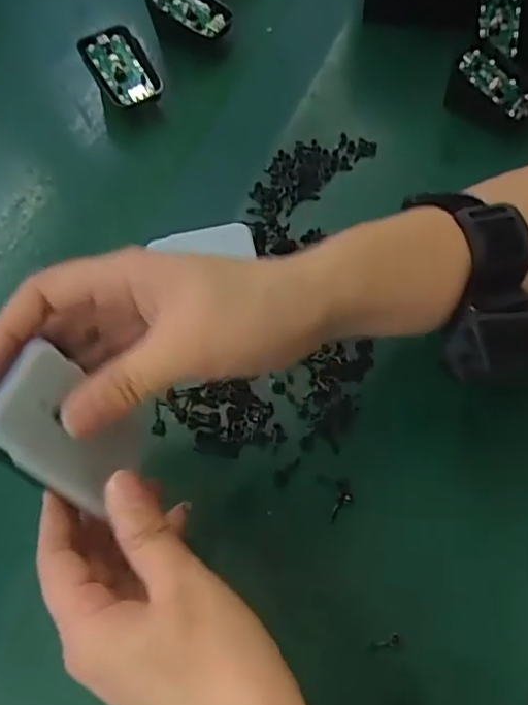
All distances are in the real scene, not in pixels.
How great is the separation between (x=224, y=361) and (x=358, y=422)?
0.426ft

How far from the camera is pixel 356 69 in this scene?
1.650ft

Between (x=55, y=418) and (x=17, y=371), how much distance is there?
0.023 metres

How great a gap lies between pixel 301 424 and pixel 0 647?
0.612ft

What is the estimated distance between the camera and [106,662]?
0.201 m

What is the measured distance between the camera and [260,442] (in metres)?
0.343

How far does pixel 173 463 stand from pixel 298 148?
25.7 centimetres

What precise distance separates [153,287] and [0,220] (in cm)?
25.0

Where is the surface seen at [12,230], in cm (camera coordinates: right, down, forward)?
(-17.3, -8.3, 43.4)

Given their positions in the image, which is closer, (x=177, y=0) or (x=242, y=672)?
(x=242, y=672)

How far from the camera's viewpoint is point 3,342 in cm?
24.3

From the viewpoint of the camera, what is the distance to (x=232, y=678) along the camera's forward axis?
0.196 meters

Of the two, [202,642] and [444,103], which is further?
[444,103]

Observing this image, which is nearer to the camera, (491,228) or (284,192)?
(491,228)

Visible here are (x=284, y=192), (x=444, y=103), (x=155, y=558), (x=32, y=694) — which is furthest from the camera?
(x=444, y=103)

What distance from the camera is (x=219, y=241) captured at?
40.3 centimetres

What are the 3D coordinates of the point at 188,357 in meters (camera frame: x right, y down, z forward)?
(-0.029, 0.002, 0.239)

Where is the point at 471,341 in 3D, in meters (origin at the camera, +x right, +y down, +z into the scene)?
(0.097, -0.005, 0.284)

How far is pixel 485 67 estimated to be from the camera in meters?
0.459

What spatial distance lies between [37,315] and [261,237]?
199 millimetres

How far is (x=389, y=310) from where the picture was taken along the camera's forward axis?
0.930ft

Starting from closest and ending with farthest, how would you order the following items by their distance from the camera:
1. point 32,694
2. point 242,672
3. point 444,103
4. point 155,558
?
point 242,672 → point 155,558 → point 32,694 → point 444,103

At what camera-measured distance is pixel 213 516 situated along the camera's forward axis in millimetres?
320
